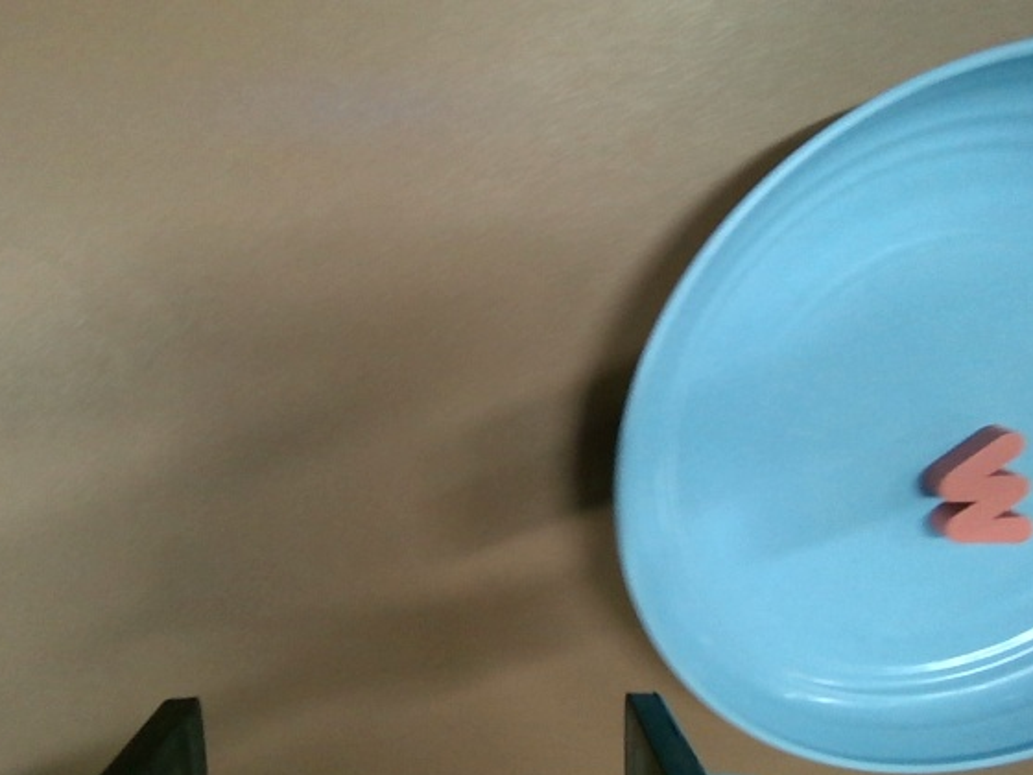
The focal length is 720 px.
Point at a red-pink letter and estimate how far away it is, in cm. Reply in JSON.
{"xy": [982, 488], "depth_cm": 19.8}
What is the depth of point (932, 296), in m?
0.19
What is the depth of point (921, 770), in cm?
21.3
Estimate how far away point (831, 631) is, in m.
0.22
